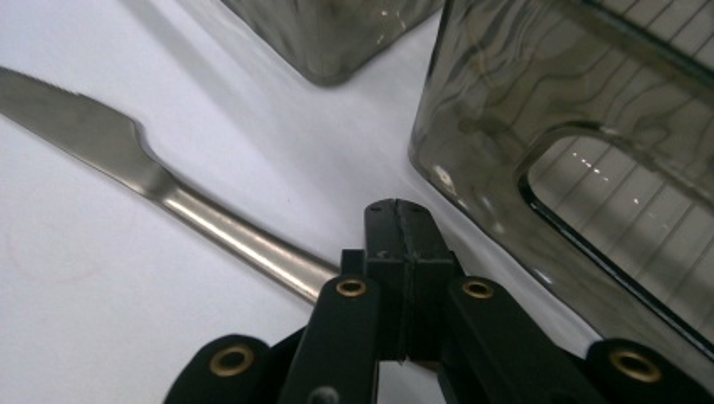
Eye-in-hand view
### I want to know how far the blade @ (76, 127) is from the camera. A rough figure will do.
125 millimeters

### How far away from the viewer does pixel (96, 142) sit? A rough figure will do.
123 millimeters

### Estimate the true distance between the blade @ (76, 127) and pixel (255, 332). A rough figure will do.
95 millimeters

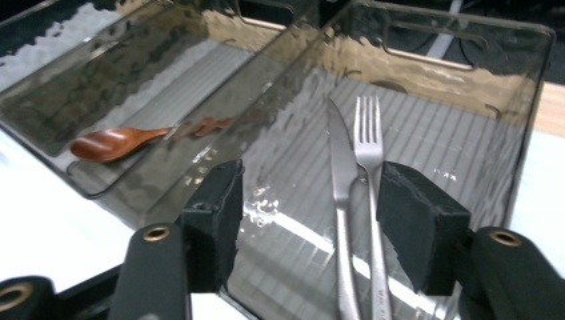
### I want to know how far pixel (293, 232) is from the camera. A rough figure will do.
216 millimeters

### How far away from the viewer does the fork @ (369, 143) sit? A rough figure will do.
251 millimeters

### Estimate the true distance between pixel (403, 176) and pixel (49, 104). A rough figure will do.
324 millimeters

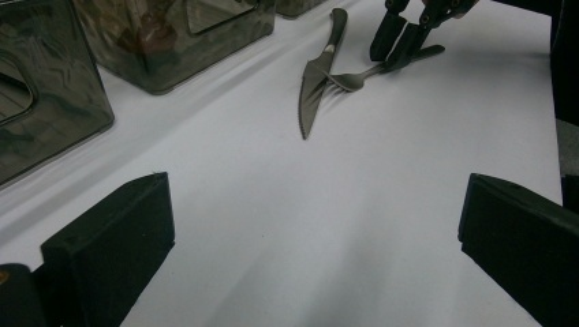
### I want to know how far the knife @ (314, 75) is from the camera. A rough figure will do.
246 millimeters

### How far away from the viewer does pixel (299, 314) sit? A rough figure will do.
125 millimeters

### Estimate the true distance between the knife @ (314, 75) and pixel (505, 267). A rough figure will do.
204 millimeters

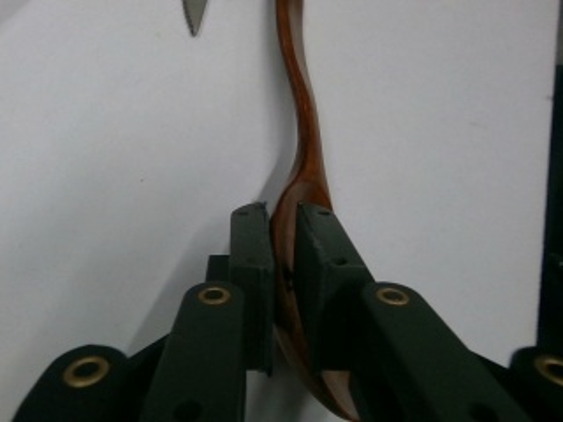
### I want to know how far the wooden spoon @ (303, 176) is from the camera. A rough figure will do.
116 millimeters

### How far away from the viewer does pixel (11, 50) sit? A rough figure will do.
145 millimeters

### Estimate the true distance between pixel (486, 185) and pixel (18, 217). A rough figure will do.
171 millimeters

